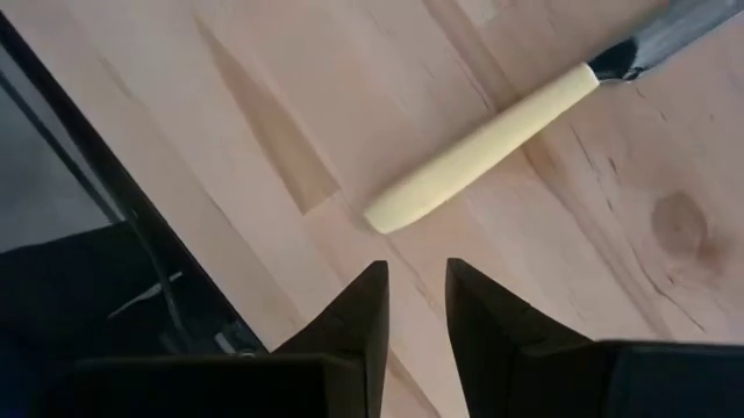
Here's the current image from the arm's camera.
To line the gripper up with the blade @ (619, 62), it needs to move 7.3 centimeters right.
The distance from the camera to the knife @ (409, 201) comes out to 18.2 centimeters.
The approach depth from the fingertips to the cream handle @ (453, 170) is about 6.7 centimeters.
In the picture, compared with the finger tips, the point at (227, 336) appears lower.
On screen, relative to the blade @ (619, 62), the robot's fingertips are lower.
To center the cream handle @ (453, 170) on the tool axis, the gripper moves 2.3 centimeters right and 1.4 centimeters up.
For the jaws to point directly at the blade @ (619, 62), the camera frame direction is up.
